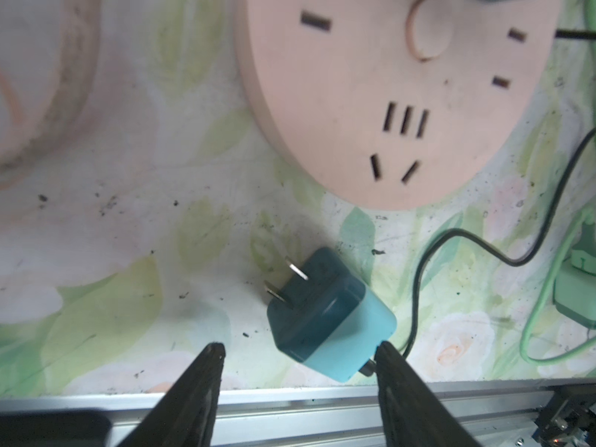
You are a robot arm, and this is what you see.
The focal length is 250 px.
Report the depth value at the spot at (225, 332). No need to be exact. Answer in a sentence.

The spot at (225, 332) is at a depth of 12 cm.

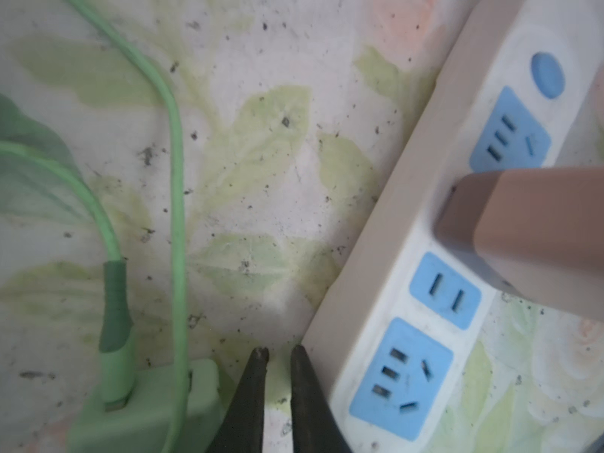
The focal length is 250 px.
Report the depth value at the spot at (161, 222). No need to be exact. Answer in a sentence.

The spot at (161, 222) is at a depth of 9 cm.

